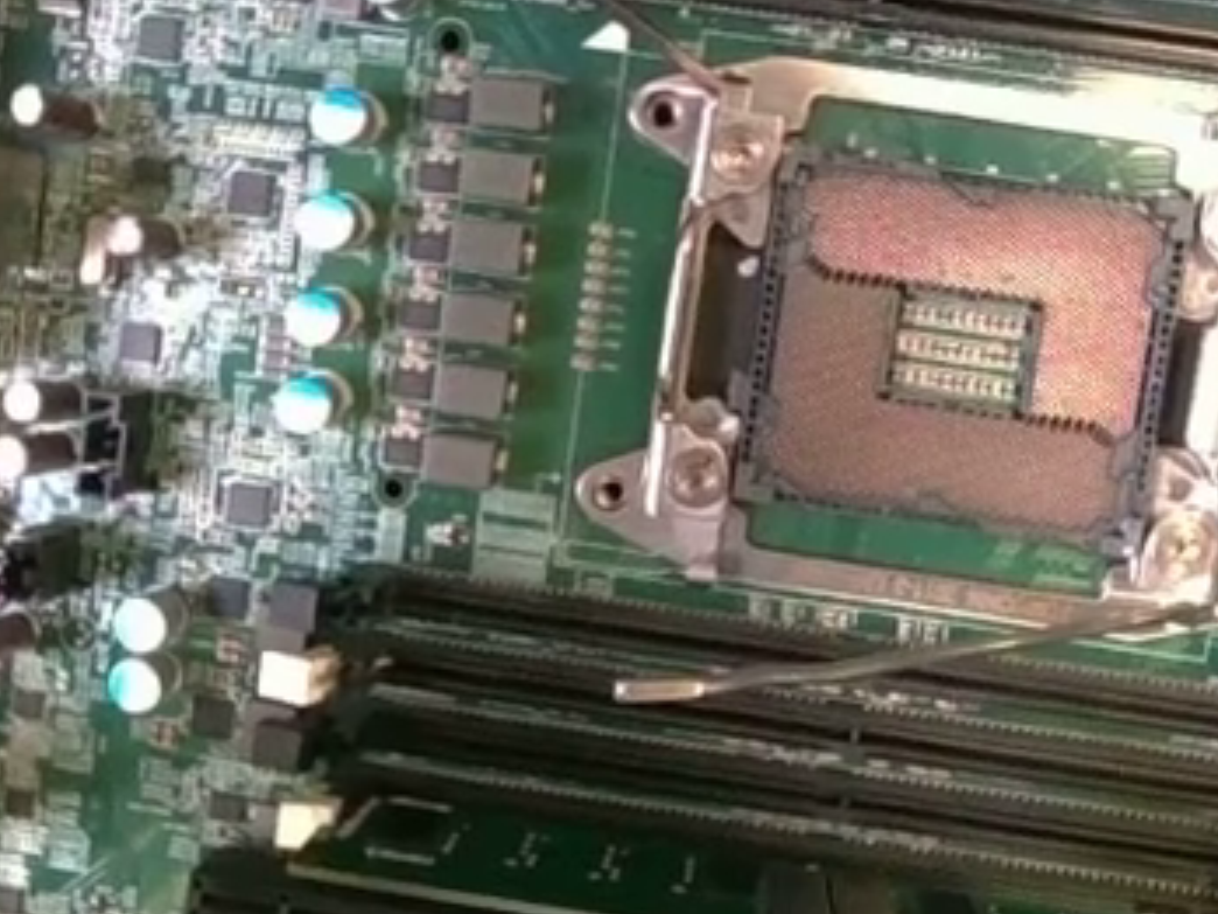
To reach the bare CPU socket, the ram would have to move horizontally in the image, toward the right.
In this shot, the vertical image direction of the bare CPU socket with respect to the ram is up.
